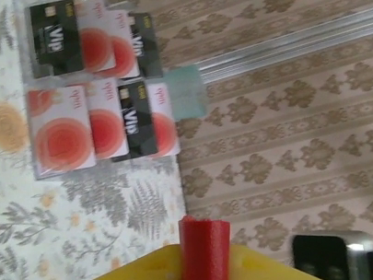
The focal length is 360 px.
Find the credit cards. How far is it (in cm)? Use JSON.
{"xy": [100, 90], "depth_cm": 38.6}
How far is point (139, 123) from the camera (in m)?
0.402
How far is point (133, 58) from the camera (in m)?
0.416
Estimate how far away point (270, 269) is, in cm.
7.7
